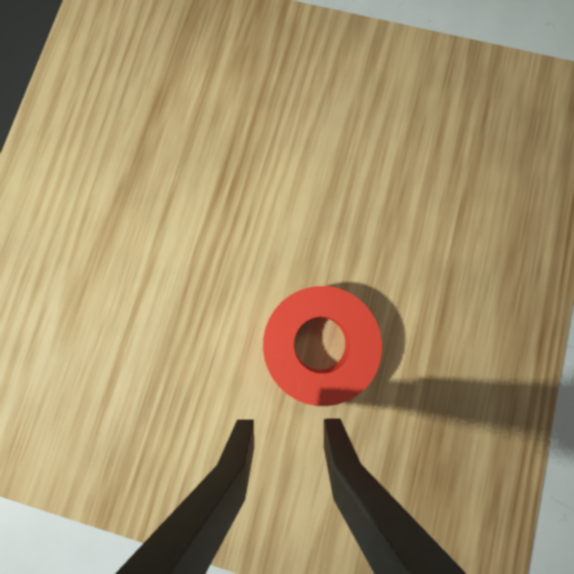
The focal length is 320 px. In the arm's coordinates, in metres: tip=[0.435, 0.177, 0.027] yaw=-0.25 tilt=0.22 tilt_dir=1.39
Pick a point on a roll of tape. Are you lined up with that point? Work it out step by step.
Roll of tape: at (352, 360)
Spot straight below the gripper: (290, 402)
Error right in the image: about 0.035 m
Error up in the image: about 0.028 m
Image right, in the arm's axes = (cos(yaw), sin(yaw)) = (cos(-0.25), sin(-0.25)) = (0.969, -0.247)
Image up, in the arm's axes = (-sin(yaw), cos(yaw)) = (0.247, 0.969)
Move = error right * image right + error up * image up = 0.035 * (0.969, -0.247) + 0.028 * (0.247, 0.969) = (0.041, 0.018) m
Target = tip + move = (0.435, 0.177) + (0.041, 0.018) = (0.476, 0.195) m
Distance to move = sqrt(0.041^2 + 0.018^2) = 0.045 m
Lined up (within 0.02 m)? 0.045 >= 0.02, so no
